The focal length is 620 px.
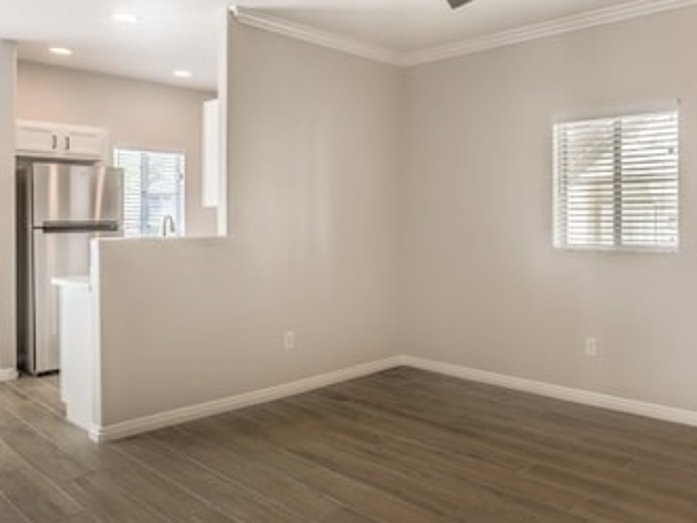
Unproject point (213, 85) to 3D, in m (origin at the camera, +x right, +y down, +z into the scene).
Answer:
(-1.54, -2.07, 7.27)

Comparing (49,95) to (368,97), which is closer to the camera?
(368,97)

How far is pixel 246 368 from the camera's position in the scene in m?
4.80

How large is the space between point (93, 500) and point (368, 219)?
3.07 metres

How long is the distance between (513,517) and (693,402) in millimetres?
1827

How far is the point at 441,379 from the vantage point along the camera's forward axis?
17.4 feet

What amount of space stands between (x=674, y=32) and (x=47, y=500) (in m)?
4.54

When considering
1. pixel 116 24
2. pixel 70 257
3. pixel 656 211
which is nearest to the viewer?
pixel 656 211

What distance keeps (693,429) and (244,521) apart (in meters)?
2.82

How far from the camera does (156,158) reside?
726cm

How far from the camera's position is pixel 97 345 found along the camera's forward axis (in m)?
4.15

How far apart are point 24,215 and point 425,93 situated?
3.81 m

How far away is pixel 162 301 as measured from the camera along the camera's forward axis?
14.3 ft

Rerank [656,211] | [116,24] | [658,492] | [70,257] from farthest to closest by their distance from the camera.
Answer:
[70,257]
[116,24]
[656,211]
[658,492]

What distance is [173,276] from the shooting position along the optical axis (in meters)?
4.39

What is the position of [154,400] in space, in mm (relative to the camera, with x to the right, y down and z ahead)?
(-1253, 896, 4365)

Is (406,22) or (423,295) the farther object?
(423,295)

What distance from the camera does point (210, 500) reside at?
323cm

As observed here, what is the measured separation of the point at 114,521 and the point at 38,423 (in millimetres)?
1763

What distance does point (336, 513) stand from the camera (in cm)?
303

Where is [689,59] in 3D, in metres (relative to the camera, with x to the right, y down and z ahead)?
(2.26, -1.33, 3.74)

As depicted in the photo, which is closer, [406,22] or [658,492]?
[658,492]

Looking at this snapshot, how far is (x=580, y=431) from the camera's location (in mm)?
3915
